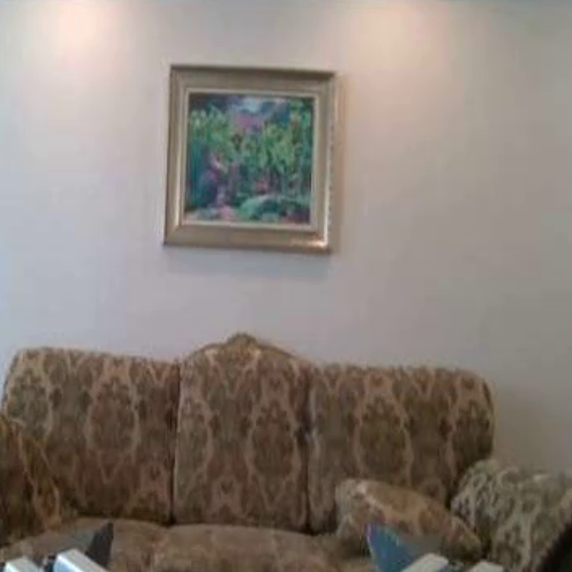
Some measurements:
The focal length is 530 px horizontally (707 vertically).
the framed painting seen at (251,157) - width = 78 centimeters
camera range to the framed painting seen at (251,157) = 249 centimeters
